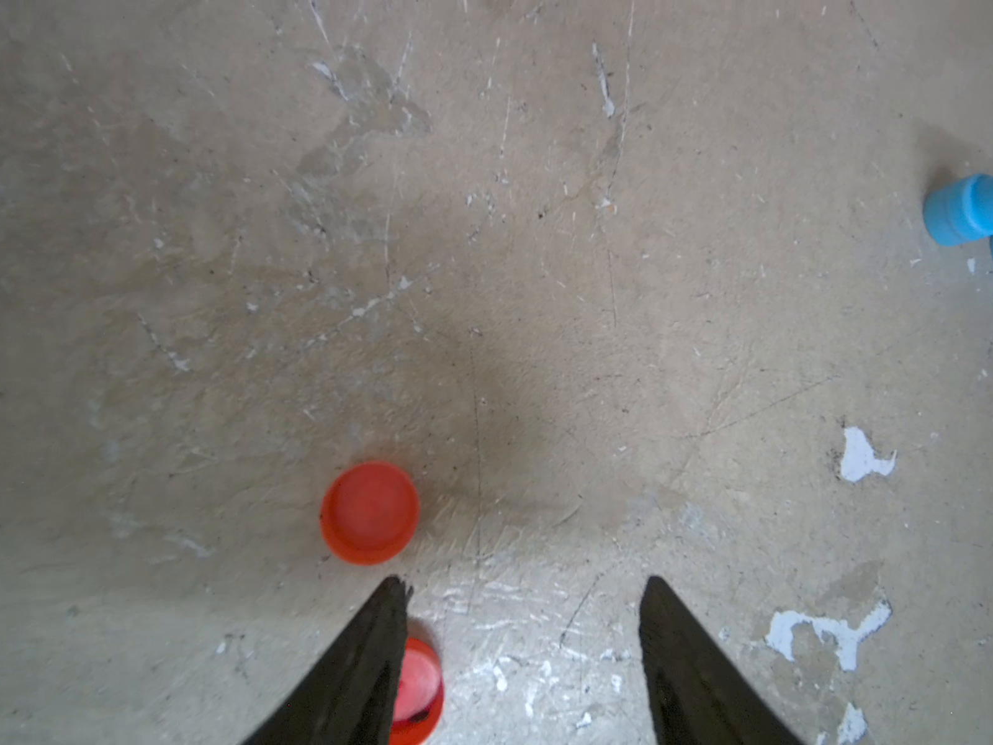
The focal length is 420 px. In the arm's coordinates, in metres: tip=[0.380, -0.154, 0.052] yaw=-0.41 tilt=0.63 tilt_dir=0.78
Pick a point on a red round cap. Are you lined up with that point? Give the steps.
Red round cap: at (373, 503)
Spot straight below the gripper: (496, 550)
Offset right in the image ≈ -0.036 m
Offset up in the image ≈ 0.016 m
Image right, in the arm's axes = (cos(yaw), sin(yaw)) = (cos(-0.41), sin(-0.41)) = (0.917, -0.399)
Image up, in the arm's axes = (-sin(yaw), cos(yaw)) = (0.399, 0.917)
Move = offset right × image right + offset up × image up = -0.036 × (0.917, -0.399) + 0.016 × (0.399, 0.917) = (-0.027, 0.029) m
New position = tip + move = (0.380, -0.154) + (-0.027, 0.029) = (0.353, -0.125) m
Length of the move = √((-0.027)² + 0.029²) = 0.040 m
Lined up (within 0.02 m)? 0.040 ≥ 0.02, so no
